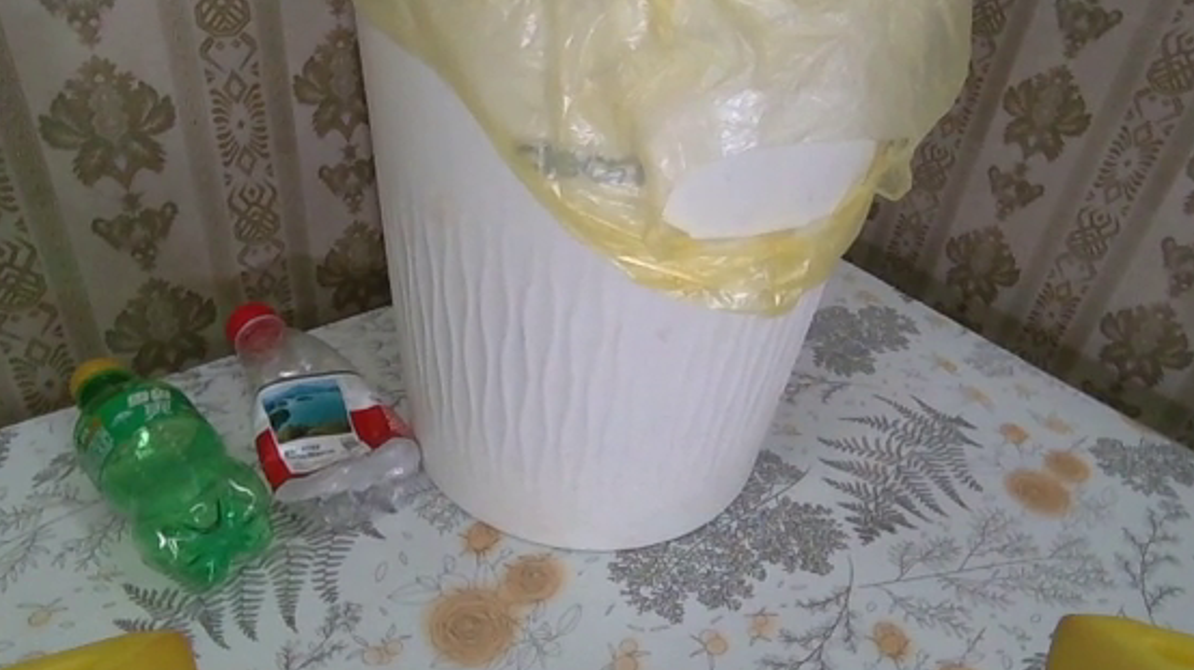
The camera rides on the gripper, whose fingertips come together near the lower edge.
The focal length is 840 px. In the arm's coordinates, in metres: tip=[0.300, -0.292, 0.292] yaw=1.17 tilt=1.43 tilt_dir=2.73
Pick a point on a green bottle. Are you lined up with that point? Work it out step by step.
Green bottle: pixel (171, 477)
Going straight down, the gripper lands: below the picture
Offset right in the picture ≈ -0.188 m
Offset up in the picture ≈ 0.235 m
Picture right, in the arm's axes = (cos(yaw), sin(yaw)) = (cos(1.17), sin(1.17)) = (0.390, 0.921)
Picture up, in the arm's axes = (-sin(yaw), cos(yaw)) = (-0.921, 0.390)
Move = offset right × picture right + offset up × picture up = -0.188 × (0.390, 0.921) + 0.235 × (-0.921, 0.390) = (-0.290, -0.081) m
Target = tip + move = (0.300, -0.292) + (-0.290, -0.081) = (0.010, -0.373) m
Length of the move = √((-0.290)² + (-0.081)²) = 0.301 m
Lined up (within 0.02 m)? 0.301 ≥ 0.02, so no
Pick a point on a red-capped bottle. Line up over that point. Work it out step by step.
Red-capped bottle: pixel (324, 425)
Going straight down, the gripper lands: below the picture
Offset right in the picture ≈ -0.136 m
Offset up in the picture ≈ 0.303 m
Picture right, in the arm's axes = (cos(yaw), sin(yaw)) = (cos(1.17), sin(1.17)) = (0.390, 0.921)
Picture up, in the arm's axes = (-sin(yaw), cos(yaw)) = (-0.921, 0.390)
Move = offset right × picture right + offset up × picture up = -0.136 × (0.390, 0.921) + 0.303 × (-0.921, 0.390) = (-0.332, -0.007) m
Target = tip + move = (0.300, -0.292) + (-0.332, -0.007) = (-0.032, -0.299) m
Length of the move = √((-0.332)² + (-0.007)²) = 0.332 m
Already lined up (within 0.02 m)? 0.332 ≥ 0.02, so no
